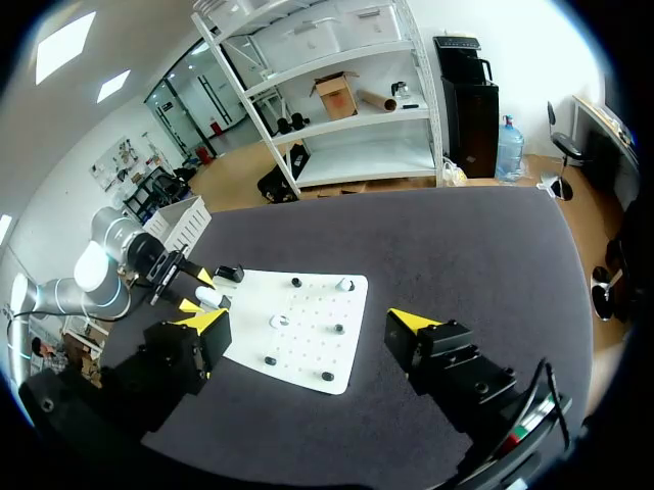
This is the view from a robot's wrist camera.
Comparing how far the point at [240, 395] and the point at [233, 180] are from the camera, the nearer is the point at [240, 395].
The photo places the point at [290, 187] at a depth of 1.74 m.
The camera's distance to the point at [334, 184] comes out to 1.70 m.
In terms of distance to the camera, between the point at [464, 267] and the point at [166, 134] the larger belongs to the point at [166, 134].
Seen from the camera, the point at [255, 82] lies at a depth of 2.56 m.
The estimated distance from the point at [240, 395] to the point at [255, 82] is 3.56 m.
